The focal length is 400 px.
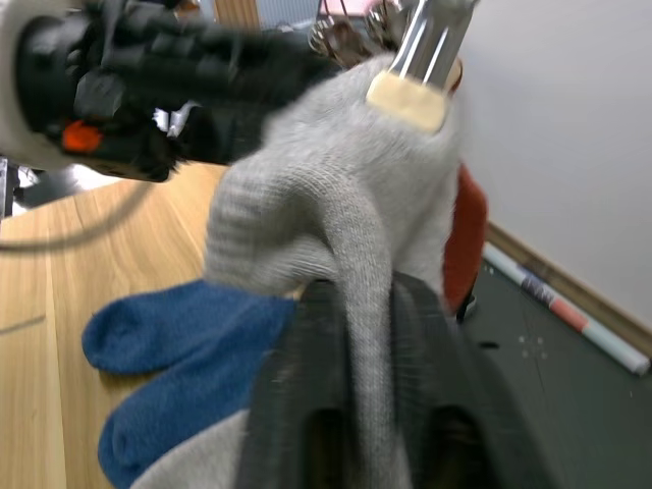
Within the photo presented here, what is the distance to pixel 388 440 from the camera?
7.0cm

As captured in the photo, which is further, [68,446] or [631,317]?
[631,317]

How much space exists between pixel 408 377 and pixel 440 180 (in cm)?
6.5

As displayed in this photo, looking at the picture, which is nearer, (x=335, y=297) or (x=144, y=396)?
(x=335, y=297)

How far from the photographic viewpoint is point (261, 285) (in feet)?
0.341

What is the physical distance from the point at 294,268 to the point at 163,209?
45.3cm

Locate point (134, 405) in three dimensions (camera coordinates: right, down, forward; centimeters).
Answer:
(-13.8, 11.8, 28.3)

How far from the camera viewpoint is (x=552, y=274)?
1056 mm

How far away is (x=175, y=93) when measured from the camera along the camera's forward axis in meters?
0.135

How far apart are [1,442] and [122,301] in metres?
0.126

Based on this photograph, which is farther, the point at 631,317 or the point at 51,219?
the point at 631,317

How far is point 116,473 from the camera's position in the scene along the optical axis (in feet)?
0.832

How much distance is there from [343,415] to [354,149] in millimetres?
60

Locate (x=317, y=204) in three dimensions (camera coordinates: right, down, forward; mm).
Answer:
(-2, -8, 88)

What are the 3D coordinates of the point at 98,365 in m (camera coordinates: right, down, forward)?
(-0.180, 0.097, 0.309)

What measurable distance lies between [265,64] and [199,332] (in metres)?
0.259

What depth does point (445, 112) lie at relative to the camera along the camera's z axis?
0.362ft

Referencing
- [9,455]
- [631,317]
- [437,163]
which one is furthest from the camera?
[631,317]

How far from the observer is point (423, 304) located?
7.4cm

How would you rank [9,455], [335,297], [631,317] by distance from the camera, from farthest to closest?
1. [631,317]
2. [9,455]
3. [335,297]

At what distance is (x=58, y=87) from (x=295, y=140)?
3.79 inches

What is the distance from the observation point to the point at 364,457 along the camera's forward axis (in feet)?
0.228

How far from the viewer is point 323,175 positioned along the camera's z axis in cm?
8.8
